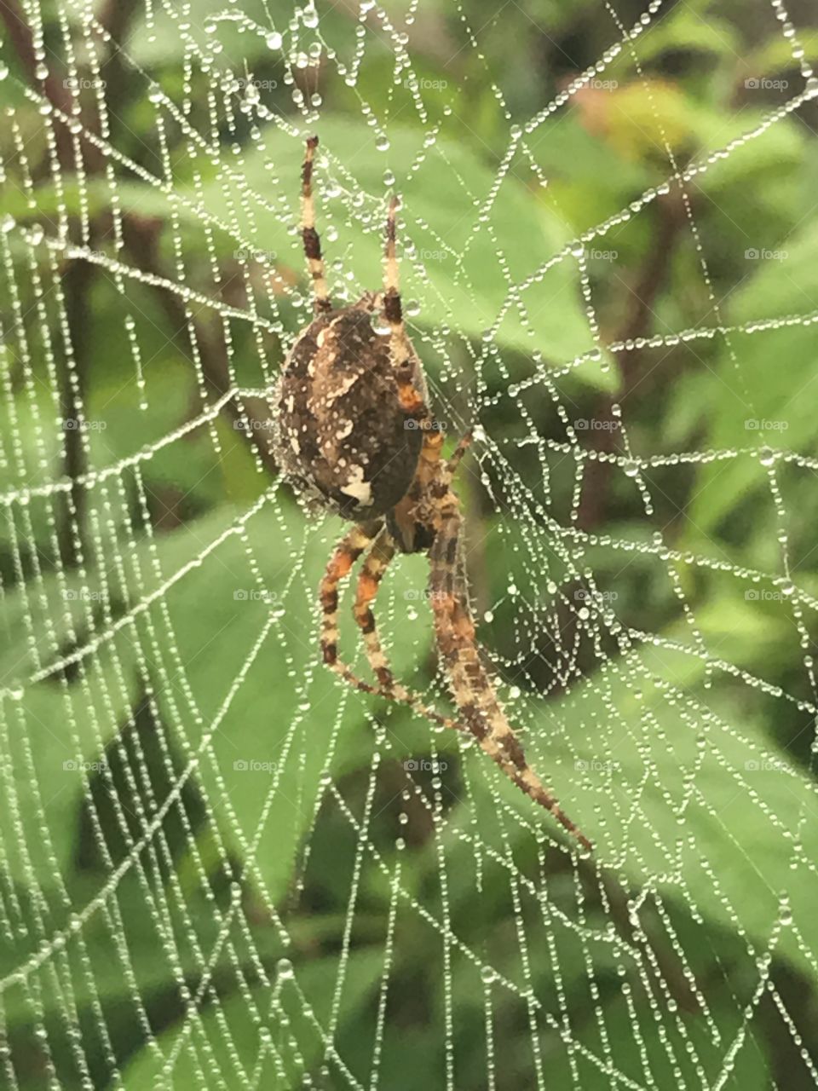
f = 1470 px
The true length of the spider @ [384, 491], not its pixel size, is 38 mm.
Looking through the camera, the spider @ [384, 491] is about 74 mm away.
